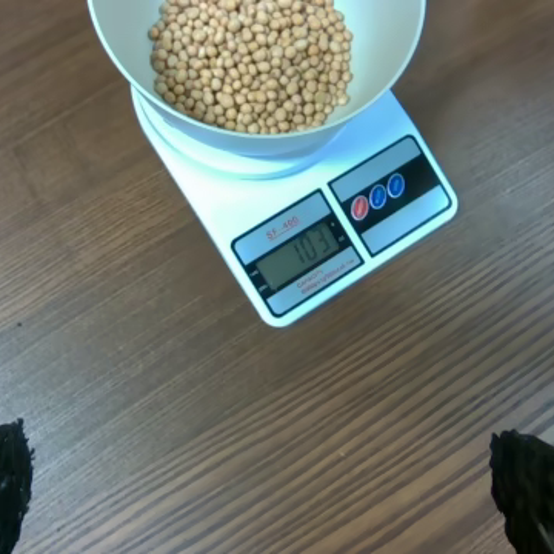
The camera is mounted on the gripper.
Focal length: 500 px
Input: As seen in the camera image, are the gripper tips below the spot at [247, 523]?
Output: No.
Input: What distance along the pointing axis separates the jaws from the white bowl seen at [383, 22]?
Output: 24.4 centimeters.
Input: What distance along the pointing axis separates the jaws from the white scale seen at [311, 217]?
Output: 22.9 centimeters.
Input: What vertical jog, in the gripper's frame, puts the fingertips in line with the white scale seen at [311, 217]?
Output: Move the gripper 3.2 centimeters down.
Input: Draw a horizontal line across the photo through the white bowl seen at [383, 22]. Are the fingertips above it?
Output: No.
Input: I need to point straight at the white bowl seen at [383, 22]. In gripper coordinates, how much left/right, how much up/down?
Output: The gripper should go 6.2 centimeters right and 7.8 centimeters up.
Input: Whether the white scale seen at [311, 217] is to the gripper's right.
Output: Yes.
